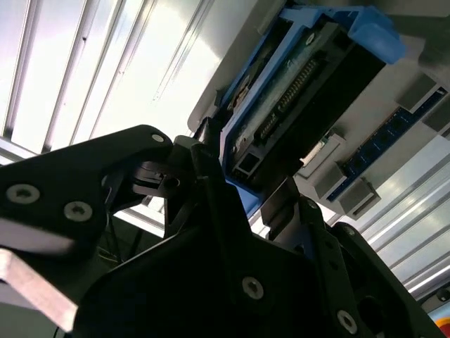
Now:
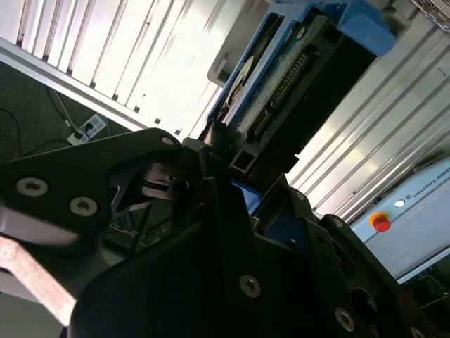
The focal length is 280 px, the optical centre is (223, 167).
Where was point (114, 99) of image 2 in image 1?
hidden
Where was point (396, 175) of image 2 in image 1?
out of view
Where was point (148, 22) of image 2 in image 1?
[84, 37]
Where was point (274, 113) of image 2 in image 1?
moved
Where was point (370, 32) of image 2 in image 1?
moved
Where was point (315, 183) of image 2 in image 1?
hidden
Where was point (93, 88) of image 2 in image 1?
[10, 138]
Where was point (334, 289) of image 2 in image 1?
on the gripper
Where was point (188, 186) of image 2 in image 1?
moved
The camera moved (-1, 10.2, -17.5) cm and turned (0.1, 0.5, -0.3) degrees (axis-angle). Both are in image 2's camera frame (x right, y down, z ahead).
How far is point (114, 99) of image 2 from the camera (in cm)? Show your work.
Match in image 1: hidden, so can't triangulate
Depth ≈ 47.9 cm
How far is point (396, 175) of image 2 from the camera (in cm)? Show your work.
Match in image 1: out of view, so can't triangulate
Depth ≈ 53.3 cm
